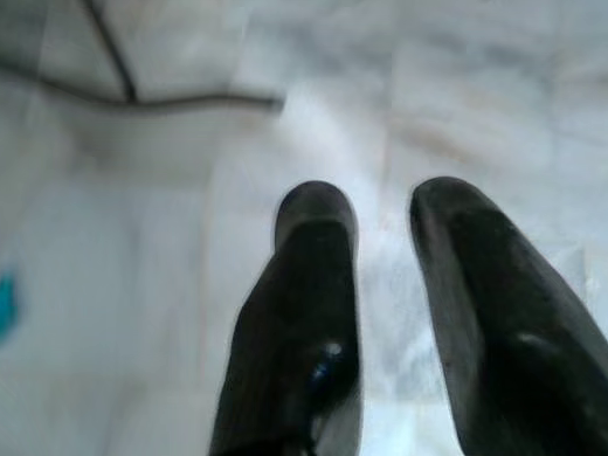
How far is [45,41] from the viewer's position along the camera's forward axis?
2.747ft

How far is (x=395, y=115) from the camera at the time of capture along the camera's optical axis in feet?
2.61

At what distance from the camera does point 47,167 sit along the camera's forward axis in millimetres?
802

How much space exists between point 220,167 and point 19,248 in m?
0.35

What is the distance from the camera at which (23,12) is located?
0.85 meters

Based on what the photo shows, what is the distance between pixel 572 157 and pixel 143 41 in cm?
78.9

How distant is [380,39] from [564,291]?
2.787ft

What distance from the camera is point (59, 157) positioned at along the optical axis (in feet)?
2.64

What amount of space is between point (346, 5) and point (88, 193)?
1.872ft

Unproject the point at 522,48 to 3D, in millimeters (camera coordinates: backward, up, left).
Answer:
(-825, 328, -398)

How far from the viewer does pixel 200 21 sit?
84.1cm

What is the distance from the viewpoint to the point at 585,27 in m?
0.84

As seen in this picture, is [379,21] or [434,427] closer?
[434,427]

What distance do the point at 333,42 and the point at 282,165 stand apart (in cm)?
25.3

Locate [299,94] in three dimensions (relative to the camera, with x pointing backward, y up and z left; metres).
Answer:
(-0.805, 0.234, 0.008)

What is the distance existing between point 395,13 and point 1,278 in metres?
0.81

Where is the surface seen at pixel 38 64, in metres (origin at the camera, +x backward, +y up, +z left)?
(-0.829, 0.293, 0.477)

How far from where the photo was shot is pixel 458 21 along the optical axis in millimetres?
837

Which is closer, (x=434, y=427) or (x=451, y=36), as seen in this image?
(x=434, y=427)

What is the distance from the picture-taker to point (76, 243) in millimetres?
766
